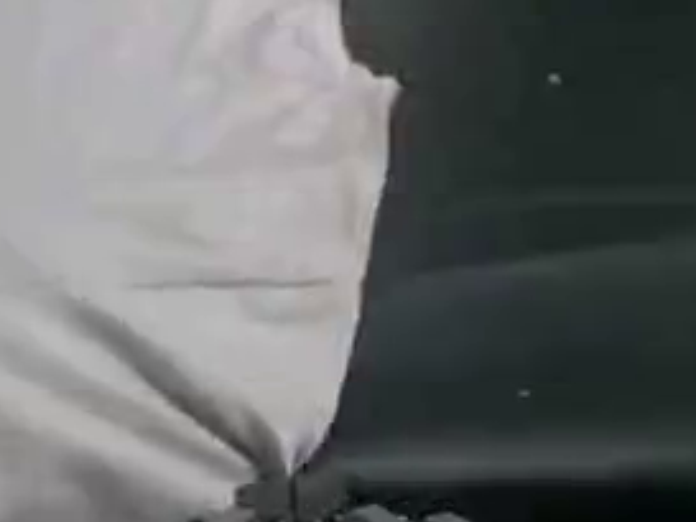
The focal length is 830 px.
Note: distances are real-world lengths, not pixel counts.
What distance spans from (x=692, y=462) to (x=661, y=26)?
319mm

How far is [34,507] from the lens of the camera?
8.98 inches

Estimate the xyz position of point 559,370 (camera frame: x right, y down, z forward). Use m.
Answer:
(0.071, 0.037, 0.291)

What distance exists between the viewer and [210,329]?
11.20 inches

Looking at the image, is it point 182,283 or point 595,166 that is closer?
point 182,283

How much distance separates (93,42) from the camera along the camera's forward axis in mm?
439

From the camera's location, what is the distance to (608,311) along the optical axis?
0.316 meters

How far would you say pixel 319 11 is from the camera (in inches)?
18.98

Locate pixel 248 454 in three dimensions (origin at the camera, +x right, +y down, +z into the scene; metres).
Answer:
(-0.031, 0.060, 0.254)

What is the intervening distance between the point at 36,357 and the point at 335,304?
10.6cm

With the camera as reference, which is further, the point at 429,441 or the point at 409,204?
the point at 409,204

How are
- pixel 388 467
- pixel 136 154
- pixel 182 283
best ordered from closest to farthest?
pixel 388 467, pixel 182 283, pixel 136 154

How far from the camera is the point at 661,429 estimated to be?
10.89 inches

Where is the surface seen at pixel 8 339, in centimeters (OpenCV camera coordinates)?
(-11.6, 2.7, 27.1)

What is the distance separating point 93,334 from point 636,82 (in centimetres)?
31.7

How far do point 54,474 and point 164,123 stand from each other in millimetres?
199

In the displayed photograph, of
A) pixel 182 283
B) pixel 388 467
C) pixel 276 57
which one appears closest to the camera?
pixel 388 467

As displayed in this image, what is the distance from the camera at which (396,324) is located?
302 millimetres

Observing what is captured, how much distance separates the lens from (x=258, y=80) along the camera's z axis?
1.381 feet

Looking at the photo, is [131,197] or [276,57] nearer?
[131,197]

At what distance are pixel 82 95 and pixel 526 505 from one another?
280 mm

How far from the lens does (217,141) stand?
37.9 cm

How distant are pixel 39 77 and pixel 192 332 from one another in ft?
0.660
